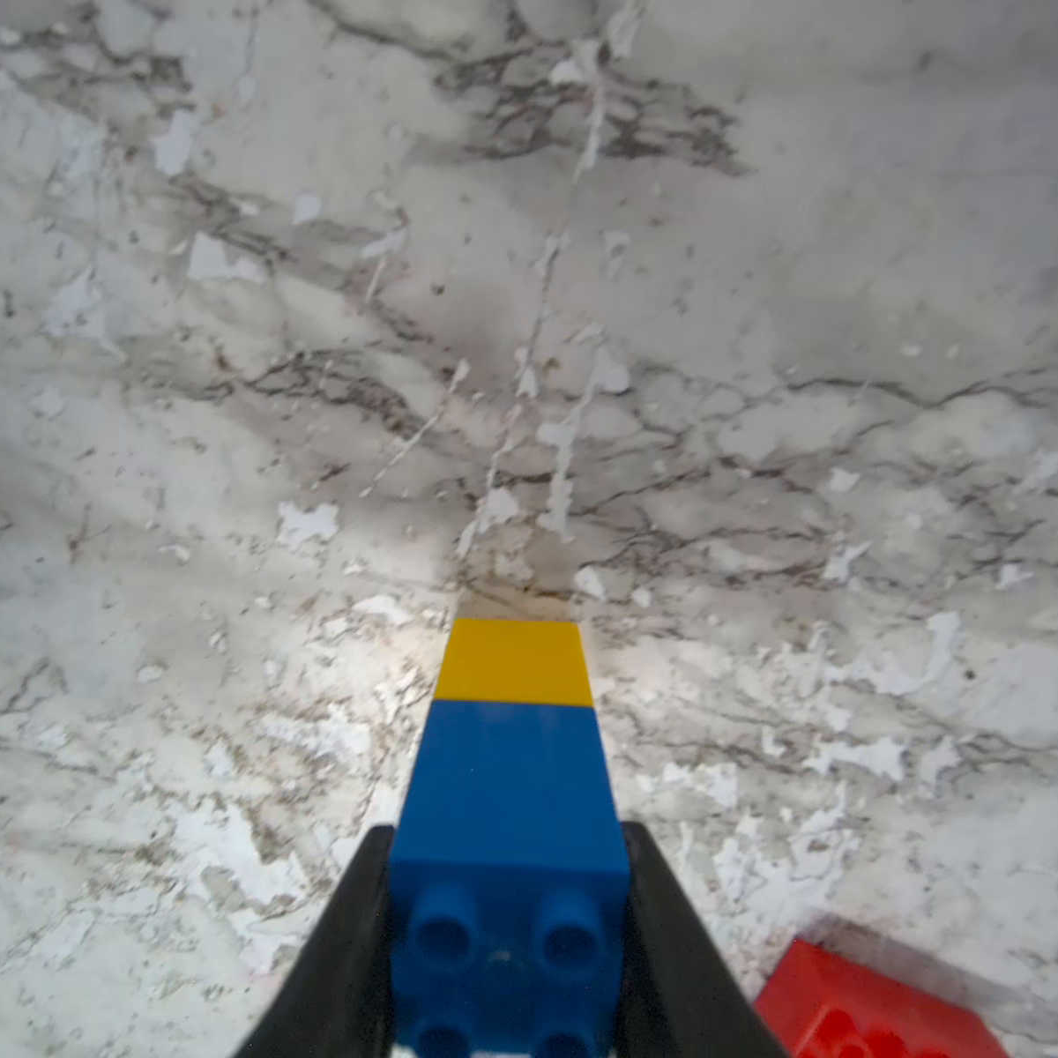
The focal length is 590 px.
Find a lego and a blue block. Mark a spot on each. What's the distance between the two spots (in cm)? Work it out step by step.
Lego: at (835, 1008), depth: about 15.5 cm
Blue block: at (506, 868), depth: about 7.5 cm
Gap in the image plane: about 11.8 cm
Depth gap = 15.5 - 7.5 = 8.0 cm
Total distance = sqrt(gap in the image plane^2 + depth gap^2) = sqrt(11.8^2 + 8.0^2) = 14.3 cm
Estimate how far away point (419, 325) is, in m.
0.139
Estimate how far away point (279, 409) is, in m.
0.143
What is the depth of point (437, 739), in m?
0.100
